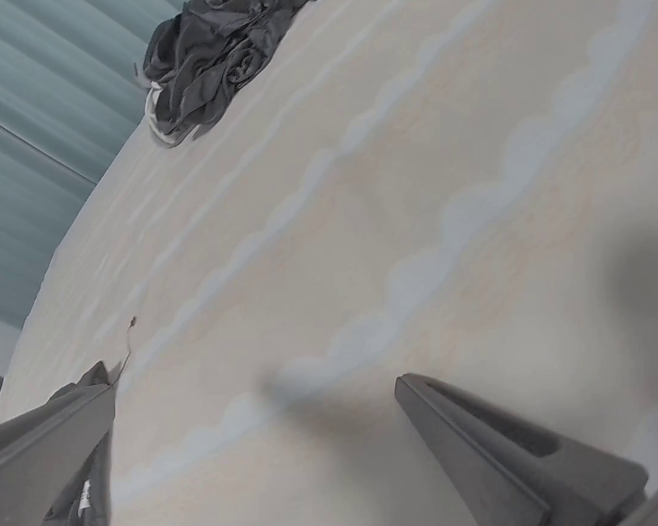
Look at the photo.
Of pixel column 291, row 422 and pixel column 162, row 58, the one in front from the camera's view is pixel column 291, row 422.
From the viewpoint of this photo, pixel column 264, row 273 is 5.7 in away.
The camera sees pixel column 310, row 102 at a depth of 7.4 in.
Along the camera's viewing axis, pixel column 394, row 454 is 3.2 in out.
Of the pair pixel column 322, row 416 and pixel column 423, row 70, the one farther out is pixel column 423, row 70.
